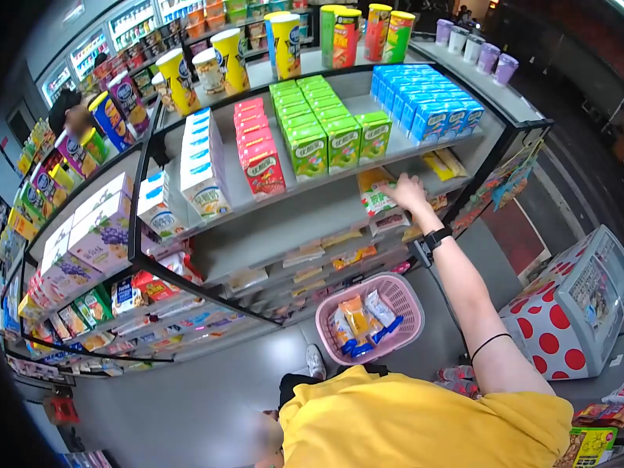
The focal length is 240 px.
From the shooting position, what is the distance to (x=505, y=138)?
1.583 feet

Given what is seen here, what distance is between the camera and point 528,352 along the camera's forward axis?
40.54 inches

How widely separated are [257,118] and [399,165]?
17.68 inches

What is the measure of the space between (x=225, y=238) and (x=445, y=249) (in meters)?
0.549

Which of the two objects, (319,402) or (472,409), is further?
(319,402)

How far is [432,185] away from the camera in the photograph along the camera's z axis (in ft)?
2.192

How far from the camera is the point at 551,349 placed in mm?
813

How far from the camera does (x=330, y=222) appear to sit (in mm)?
698

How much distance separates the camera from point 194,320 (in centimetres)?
82.2

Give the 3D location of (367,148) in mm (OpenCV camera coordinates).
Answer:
(109, -173, 453)

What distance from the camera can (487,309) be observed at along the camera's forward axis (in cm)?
33.9

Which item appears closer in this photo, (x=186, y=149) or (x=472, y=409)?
(x=472, y=409)

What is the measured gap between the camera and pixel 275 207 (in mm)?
665

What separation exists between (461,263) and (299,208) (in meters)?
0.446

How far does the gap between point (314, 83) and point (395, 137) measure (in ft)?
0.807

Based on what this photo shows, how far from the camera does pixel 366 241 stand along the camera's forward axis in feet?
2.738

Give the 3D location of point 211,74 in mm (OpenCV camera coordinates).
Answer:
(-316, -460, 547)

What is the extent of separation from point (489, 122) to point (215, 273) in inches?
36.10

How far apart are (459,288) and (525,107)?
0.741 meters

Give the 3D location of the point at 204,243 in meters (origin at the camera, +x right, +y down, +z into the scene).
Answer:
(-0.304, 0.028, 0.625)
